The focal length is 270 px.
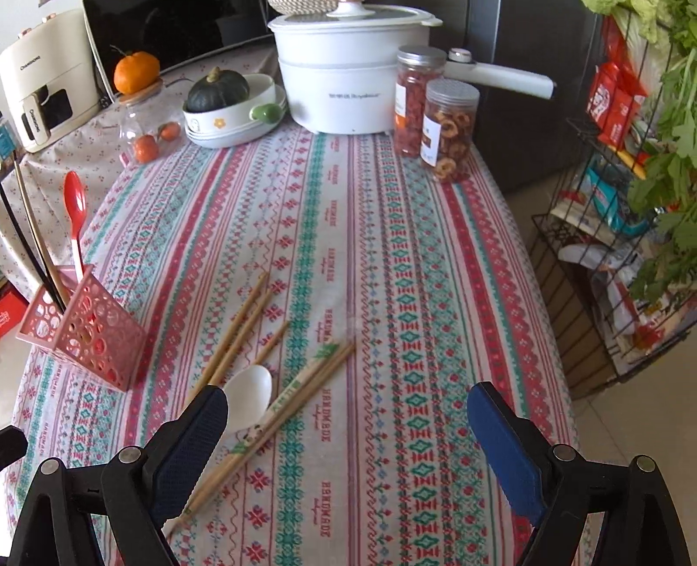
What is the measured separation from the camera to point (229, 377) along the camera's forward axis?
0.248 m

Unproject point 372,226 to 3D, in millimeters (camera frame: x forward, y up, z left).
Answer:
(335, 70, -23)

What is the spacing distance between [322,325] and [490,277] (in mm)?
163

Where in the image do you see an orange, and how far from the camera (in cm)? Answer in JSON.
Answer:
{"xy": [137, 73], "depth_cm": 33.8}

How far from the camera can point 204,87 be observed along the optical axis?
380 mm

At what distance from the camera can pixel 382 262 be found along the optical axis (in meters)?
0.307

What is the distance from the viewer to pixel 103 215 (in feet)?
1.253

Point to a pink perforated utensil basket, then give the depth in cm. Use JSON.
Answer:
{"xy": [87, 335], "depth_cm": 19.3}

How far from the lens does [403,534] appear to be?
16.9 cm

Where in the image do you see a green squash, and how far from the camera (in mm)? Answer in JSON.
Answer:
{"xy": [218, 91], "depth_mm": 382}

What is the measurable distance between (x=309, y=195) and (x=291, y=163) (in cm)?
7.7

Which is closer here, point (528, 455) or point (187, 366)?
point (528, 455)

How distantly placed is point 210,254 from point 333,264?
136 millimetres

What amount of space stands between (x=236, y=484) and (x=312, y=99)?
45.2 centimetres

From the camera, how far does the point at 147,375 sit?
0.248 meters

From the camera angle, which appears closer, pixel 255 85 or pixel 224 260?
pixel 224 260

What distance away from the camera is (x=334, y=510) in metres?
0.184

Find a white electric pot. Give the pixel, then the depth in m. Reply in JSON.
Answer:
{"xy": [353, 79], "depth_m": 0.346}

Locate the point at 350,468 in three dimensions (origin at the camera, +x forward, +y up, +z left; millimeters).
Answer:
(203, -124, 0)

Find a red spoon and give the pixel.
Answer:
(75,209)

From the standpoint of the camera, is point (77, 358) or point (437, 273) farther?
point (437, 273)

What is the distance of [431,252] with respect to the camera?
312 mm

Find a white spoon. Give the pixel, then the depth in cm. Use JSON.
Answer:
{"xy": [251, 399], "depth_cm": 23.2}
